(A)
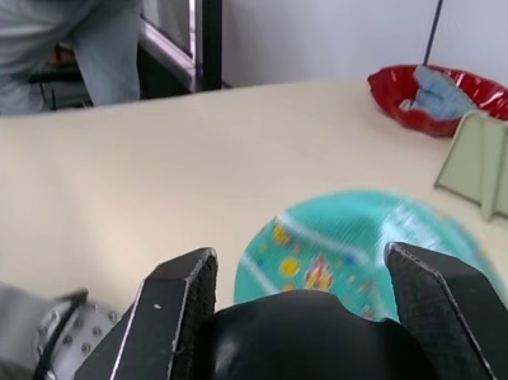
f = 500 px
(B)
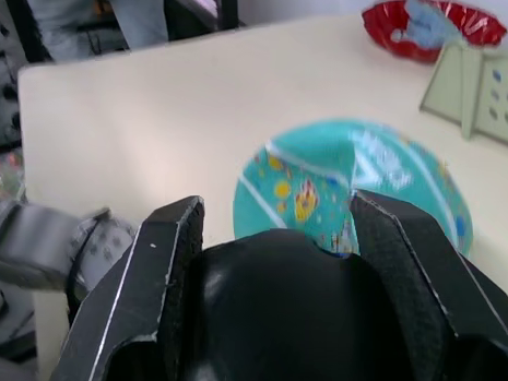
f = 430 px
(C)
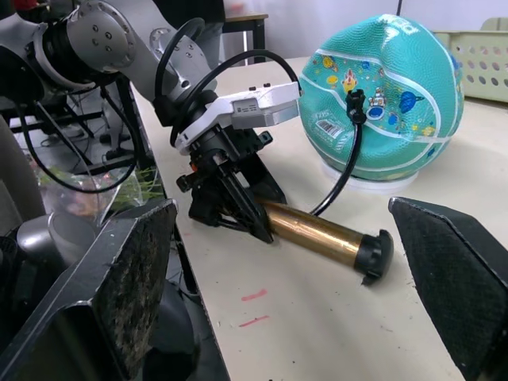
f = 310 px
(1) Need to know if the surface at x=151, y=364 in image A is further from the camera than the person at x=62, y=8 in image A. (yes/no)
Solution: no
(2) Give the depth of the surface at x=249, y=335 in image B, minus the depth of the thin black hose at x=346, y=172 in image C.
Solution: -22.3 centimetres
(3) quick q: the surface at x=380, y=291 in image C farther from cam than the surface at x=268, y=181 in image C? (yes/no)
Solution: no
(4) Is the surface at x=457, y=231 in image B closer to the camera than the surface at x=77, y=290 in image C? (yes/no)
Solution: no
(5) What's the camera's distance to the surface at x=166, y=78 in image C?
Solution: about 25.7 centimetres
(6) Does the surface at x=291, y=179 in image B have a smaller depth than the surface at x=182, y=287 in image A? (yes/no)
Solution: no
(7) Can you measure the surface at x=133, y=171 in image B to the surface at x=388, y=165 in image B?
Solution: about 33.2 centimetres
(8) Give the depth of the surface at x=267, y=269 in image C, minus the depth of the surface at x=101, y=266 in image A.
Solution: -20.6 centimetres
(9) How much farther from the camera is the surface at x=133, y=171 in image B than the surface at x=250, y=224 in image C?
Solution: 23.3 centimetres
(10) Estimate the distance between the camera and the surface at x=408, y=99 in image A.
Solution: about 80.1 centimetres
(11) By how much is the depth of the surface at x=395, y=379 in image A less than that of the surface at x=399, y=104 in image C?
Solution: 21.1 centimetres
